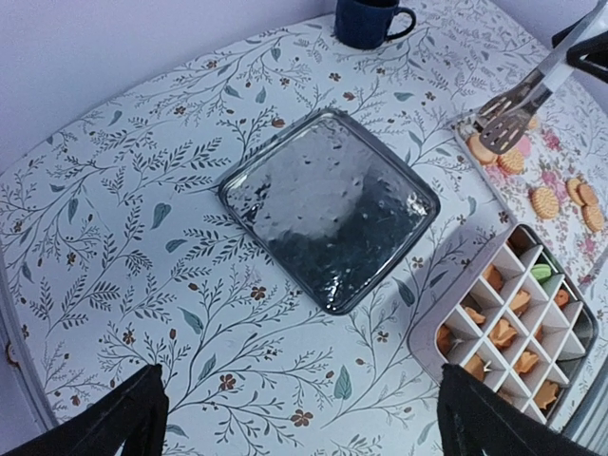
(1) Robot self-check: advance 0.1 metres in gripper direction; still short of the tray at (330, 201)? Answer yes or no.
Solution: Yes.
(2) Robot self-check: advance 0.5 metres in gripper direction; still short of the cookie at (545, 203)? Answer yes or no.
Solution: No.
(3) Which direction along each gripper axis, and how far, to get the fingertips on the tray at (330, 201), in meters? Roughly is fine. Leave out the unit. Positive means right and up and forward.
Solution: [0.03, -0.04, 0.25]
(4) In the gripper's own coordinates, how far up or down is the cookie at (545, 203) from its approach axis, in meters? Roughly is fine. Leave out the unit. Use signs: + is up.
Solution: -0.04
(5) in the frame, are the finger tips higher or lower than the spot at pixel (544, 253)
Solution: Lower.
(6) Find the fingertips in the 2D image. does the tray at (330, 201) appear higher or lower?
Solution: Higher.
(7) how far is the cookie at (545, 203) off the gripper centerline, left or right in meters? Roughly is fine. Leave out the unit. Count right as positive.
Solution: 0.33
